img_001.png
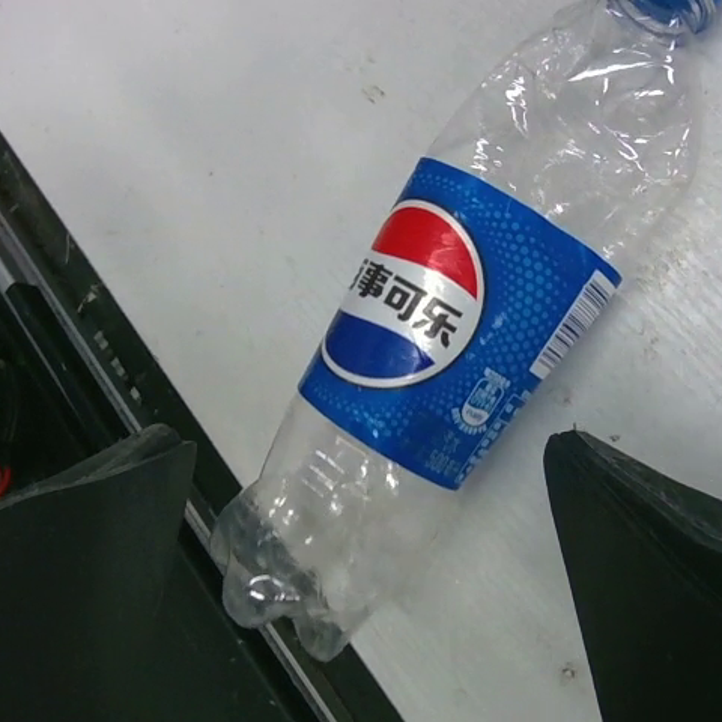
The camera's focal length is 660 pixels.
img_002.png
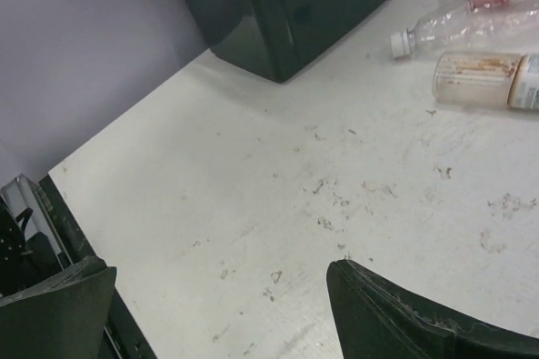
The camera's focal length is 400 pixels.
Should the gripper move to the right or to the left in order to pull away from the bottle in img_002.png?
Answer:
left
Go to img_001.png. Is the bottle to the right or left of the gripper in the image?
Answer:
right
